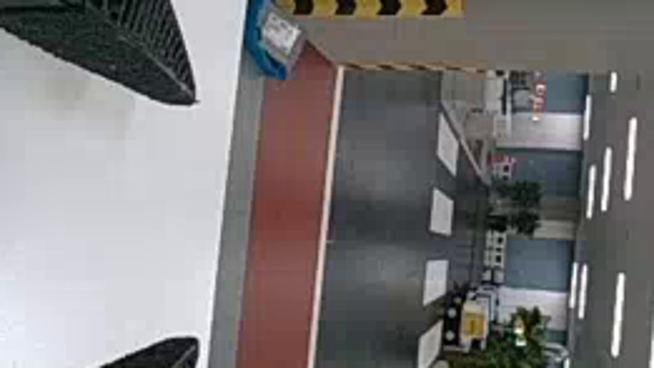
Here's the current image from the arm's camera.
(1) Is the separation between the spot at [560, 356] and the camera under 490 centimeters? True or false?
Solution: False
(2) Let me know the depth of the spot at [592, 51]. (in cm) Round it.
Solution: The spot at [592, 51] sits about 236 centimeters away.
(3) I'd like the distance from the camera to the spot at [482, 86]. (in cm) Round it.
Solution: Roughly 702 centimeters.
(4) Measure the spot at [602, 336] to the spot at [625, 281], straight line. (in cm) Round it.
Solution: Straight line: 182 centimeters.
